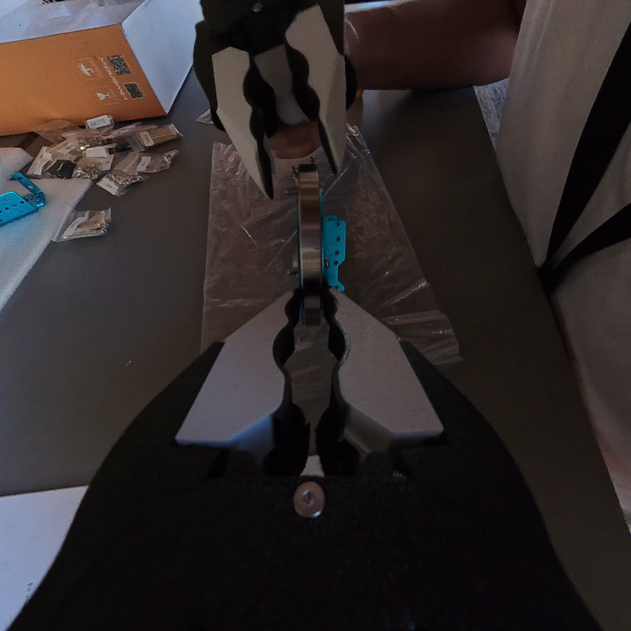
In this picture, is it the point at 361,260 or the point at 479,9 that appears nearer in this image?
the point at 361,260

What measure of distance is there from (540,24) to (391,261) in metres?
0.187

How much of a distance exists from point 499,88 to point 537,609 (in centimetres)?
246.1

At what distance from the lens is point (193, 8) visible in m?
0.444

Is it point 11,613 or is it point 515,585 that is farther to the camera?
point 11,613

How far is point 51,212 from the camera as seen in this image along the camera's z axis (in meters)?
0.277

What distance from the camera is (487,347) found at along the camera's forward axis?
0.177 meters

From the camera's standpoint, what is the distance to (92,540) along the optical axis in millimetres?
47

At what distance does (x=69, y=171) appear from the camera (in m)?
0.311

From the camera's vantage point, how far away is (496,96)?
1.621 m

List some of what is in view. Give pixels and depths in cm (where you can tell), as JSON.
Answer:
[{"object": "round metal ring assembly", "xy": [309, 235]}, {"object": "crumpled clear plastic bag", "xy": [245, 245]}, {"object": "dark table", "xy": [102, 341], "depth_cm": 20.4}, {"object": "blue perforated bracket", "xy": [334, 252], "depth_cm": 15.2}]

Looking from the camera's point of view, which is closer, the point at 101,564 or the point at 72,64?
the point at 101,564

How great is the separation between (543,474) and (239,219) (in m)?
0.288

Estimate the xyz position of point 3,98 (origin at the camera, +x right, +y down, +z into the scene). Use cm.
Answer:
(-39.4, -27.5, 33.5)

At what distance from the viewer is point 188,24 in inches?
16.66

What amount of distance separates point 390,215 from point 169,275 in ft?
0.669

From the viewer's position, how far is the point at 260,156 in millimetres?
151

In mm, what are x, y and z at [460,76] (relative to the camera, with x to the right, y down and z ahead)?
(171, -281, 310)
